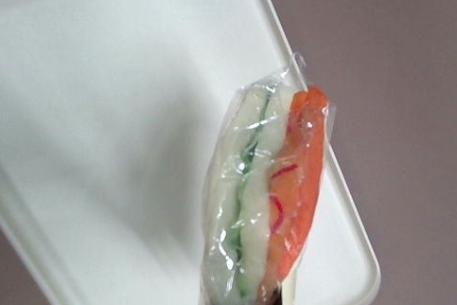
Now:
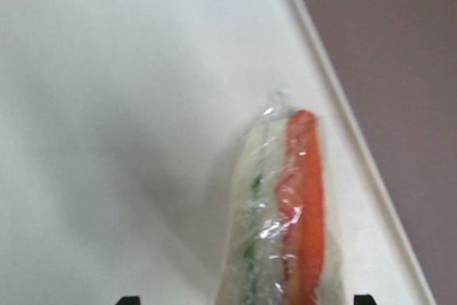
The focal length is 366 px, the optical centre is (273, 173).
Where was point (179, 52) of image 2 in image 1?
[186, 45]
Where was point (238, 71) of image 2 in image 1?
[229, 61]
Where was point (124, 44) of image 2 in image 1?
[144, 38]
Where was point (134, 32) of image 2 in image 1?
[152, 29]
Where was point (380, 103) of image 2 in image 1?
[324, 85]
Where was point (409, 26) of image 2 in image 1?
[342, 33]
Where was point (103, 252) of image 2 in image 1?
[136, 193]
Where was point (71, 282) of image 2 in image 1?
[112, 216]
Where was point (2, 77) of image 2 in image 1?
[47, 60]
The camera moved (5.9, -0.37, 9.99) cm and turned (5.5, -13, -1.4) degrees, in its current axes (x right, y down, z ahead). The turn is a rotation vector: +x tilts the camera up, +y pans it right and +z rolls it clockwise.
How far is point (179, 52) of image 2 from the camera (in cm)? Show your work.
Same point in image 1: (186, 45)
Lens distortion: small
Corrected for the turn = (186, 45) rotated by (-5.5, 13, 1.4) degrees = (274, 85)
Parallax in x = 274 − 179 = 95 px
Pixels from centre = 274 − 273 = 1 px
Depth = (focal length × move right − pixels from centre × move ahead) ÷ parallax = (366 × 5.9 − 1 × 9.99) ÷ 95 = (2159.4 − 9.99) ÷ 95 = 2149.41 ÷ 95 = 22.6 cm
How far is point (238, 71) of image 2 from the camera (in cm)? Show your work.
Same point in image 1: (229, 61)
Lens distortion: small
Corrected for the turn = (229, 61) rotated by (-5.5, 13, 1.4) degrees = (315, 99)
Parallax in x = 315 − 238 = 77 px
Pixels from centre = 315 − 273 = 42 px
Depth = (focal length × move right − pixels from centre × move ahead) ÷ parallax = (366 × 5.9 − 42 × 9.99) ÷ 77 = (2159.4 − 419.58) ÷ 77 = 1739.82 ÷ 77 = 22.6 cm
